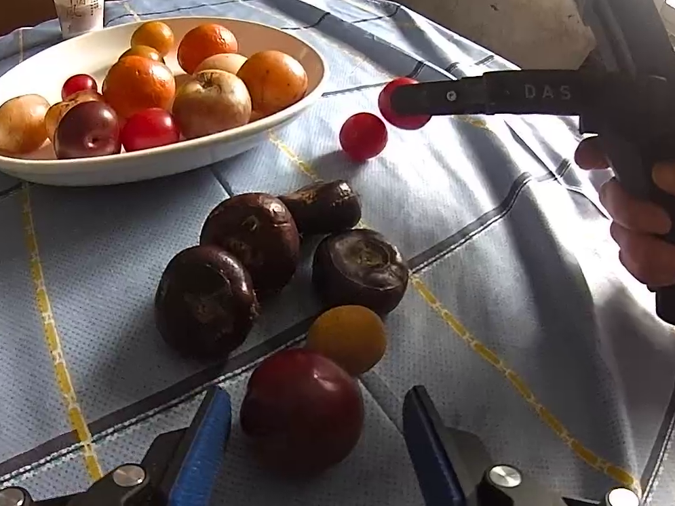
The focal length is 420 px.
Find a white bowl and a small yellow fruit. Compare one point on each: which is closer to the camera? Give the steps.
White bowl: at (89, 53), depth ≈ 28.3 cm
Small yellow fruit: at (349, 334), depth ≈ 14.3 cm
Compare the depths: 14.3 < 28.3
Closer to the camera: small yellow fruit
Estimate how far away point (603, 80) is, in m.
0.119
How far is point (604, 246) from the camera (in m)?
0.234
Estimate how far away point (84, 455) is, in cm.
12.2
